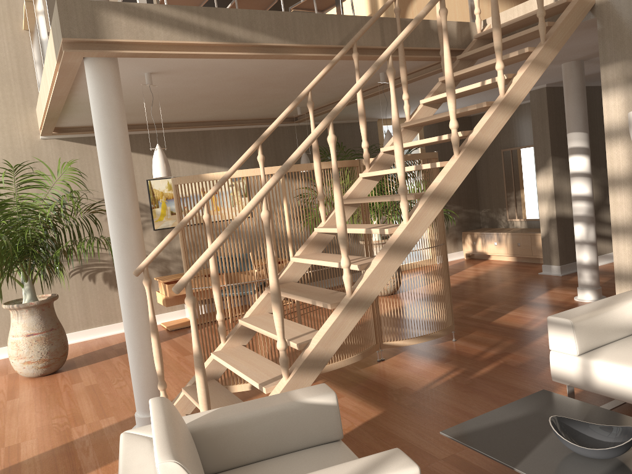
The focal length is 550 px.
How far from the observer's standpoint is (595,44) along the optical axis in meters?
4.68

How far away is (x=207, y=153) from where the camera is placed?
7128 millimetres

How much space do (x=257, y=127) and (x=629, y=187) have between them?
16.0 ft

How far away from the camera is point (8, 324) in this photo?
6.08 m

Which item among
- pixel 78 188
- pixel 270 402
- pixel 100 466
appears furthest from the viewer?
pixel 78 188

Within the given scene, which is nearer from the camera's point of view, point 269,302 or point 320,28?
point 269,302

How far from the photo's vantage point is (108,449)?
3.41 m

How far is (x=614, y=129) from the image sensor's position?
3778mm

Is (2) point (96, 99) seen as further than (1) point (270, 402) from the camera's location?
Yes

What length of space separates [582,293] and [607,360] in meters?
2.96

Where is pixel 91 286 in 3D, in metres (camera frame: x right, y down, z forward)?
(-2.66, 0.58, 6.48)

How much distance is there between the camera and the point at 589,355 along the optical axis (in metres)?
2.99

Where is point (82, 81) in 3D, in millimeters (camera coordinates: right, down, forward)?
(-1792, -1195, 4199)

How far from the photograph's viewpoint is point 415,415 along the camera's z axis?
11.1 ft

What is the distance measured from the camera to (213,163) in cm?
717

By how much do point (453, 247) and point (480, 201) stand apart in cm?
98

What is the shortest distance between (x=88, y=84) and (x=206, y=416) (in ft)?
7.40

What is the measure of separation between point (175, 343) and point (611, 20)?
15.9 feet

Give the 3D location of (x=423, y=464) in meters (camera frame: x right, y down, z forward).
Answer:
(0.55, 1.16, 2.79)

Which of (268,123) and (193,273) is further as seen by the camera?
(268,123)

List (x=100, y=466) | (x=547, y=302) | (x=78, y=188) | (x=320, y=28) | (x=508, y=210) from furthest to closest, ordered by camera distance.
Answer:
(x=508, y=210) > (x=78, y=188) > (x=547, y=302) > (x=320, y=28) > (x=100, y=466)

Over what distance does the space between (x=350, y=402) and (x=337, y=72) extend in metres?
2.91

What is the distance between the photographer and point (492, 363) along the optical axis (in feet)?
13.5
